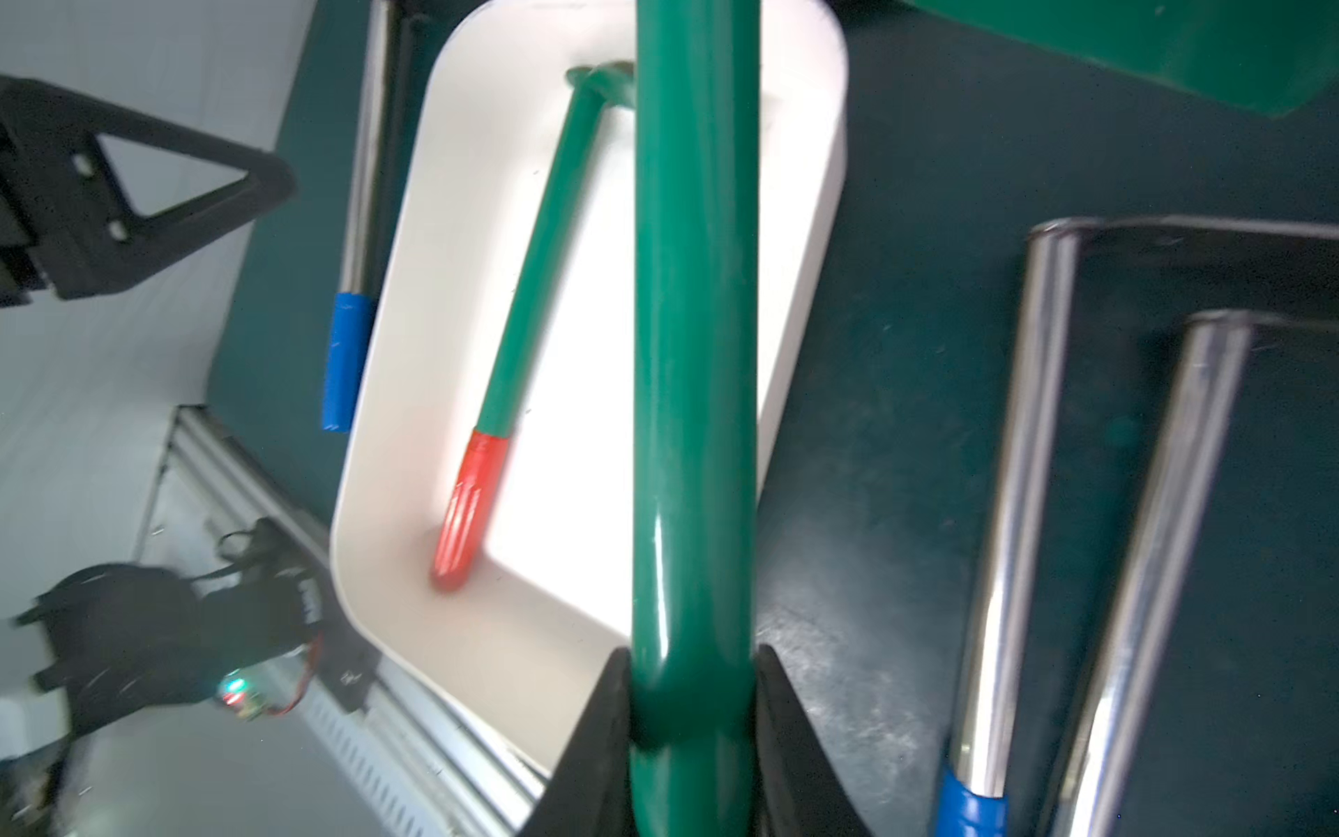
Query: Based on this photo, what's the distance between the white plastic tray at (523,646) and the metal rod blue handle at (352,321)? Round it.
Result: Straight line: 29 centimetres.
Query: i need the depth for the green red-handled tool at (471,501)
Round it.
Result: Close to 33 centimetres.
